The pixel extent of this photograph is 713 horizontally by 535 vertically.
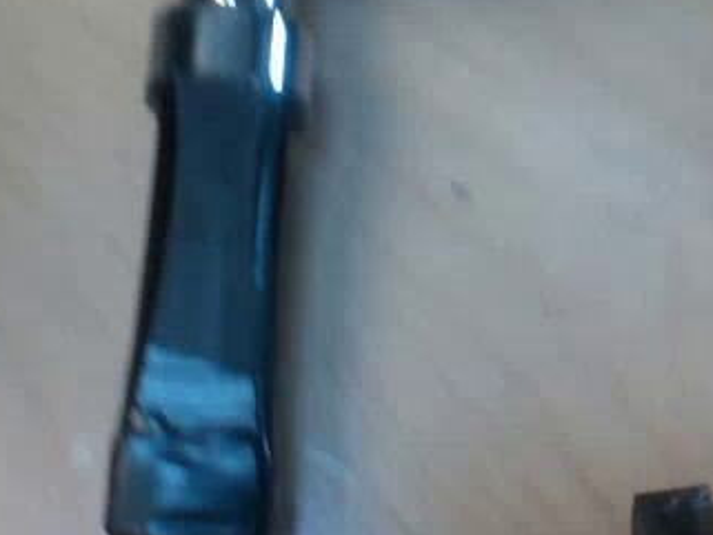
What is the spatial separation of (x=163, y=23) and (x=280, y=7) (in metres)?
0.018

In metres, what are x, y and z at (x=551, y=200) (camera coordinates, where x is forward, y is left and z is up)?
(0.228, -0.032, 0.011)

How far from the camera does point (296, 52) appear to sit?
0.698ft

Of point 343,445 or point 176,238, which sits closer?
point 176,238

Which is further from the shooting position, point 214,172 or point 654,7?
point 654,7

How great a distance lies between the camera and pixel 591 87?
23.2 cm

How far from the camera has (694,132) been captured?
0.231 m

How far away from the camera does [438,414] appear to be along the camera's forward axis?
0.222m

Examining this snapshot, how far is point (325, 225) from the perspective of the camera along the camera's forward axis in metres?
0.227

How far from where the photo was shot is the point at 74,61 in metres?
0.230

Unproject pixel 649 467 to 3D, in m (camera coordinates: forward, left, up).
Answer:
(0.222, -0.047, -0.032)

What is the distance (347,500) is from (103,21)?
0.298 ft

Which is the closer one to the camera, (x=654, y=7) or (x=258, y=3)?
(x=258, y=3)

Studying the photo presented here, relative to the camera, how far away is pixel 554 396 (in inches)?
8.78

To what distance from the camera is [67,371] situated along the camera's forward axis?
0.221 meters

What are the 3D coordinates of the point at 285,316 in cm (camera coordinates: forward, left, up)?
(22.4, 1.2, -0.8)

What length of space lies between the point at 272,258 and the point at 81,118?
0.158 feet

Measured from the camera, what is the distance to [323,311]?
0.224 meters

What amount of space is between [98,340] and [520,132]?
3.09 inches

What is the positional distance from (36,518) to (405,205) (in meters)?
0.080

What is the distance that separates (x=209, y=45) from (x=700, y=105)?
85 millimetres
